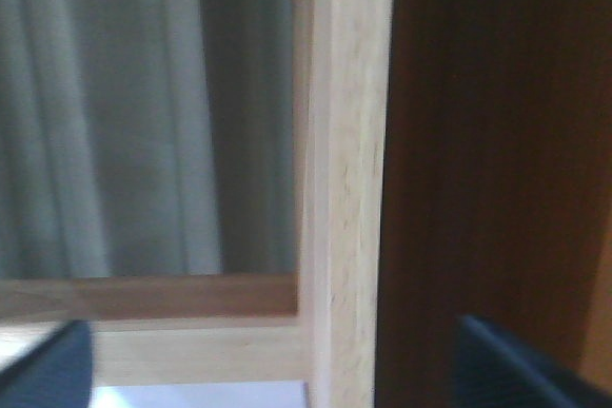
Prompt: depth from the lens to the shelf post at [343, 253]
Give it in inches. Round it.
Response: About 6 inches

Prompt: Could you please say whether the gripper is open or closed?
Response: It is open.

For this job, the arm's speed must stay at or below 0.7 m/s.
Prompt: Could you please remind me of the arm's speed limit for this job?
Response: 0.7 m/s

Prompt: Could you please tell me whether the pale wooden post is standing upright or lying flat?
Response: The pale wooden post is standing upright.

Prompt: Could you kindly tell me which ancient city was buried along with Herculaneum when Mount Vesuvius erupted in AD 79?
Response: Pompeii

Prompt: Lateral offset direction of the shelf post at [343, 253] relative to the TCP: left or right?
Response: Right

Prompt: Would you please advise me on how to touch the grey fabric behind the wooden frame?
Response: Gently, without pulling or snagging it.

